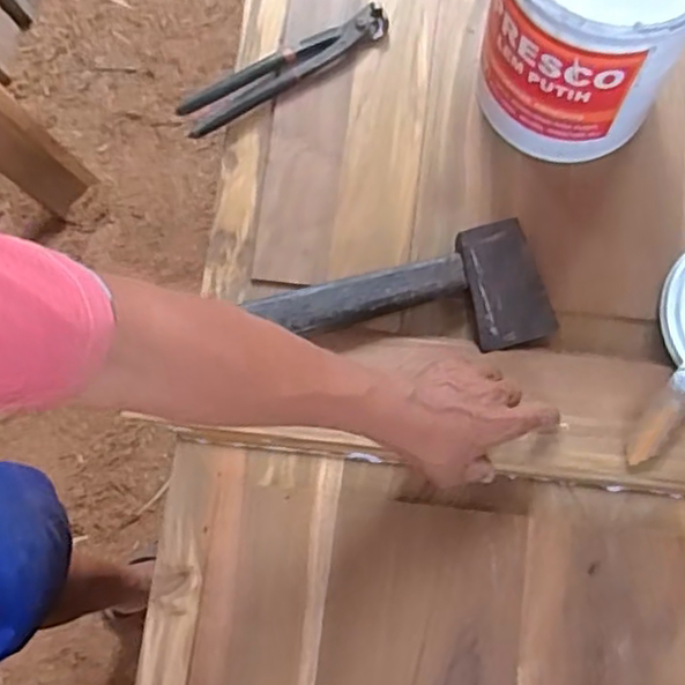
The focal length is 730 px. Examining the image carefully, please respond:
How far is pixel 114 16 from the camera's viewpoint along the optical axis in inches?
63.94

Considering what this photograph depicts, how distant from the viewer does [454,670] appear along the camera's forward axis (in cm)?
59.1

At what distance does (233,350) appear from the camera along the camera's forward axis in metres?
0.450

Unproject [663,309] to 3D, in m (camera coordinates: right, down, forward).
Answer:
(0.296, -0.030, 0.659)

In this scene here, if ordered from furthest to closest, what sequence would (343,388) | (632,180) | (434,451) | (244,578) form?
(632,180), (244,578), (434,451), (343,388)

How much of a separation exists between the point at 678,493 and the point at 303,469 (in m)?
0.337

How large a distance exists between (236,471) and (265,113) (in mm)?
349

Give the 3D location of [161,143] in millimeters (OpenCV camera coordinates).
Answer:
(-357, -390, 1549)

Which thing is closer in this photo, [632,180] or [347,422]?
[347,422]

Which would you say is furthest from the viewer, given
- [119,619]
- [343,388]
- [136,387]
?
[119,619]

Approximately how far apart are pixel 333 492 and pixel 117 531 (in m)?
0.787

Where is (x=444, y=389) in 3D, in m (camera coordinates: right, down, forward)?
(0.081, 0.038, 0.576)

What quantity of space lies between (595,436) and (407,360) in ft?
0.595

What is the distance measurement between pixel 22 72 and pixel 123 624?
111.4cm

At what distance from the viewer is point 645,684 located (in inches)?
22.73

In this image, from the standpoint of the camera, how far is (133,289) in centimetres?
41.9

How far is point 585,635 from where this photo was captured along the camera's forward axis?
0.590 metres

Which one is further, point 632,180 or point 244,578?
point 632,180

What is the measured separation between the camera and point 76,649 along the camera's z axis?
4.100 feet

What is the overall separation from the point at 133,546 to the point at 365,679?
0.795 meters

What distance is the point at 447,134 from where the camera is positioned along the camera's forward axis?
73.7 cm

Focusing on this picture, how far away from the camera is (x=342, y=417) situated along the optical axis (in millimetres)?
522

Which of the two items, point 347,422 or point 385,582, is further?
point 385,582
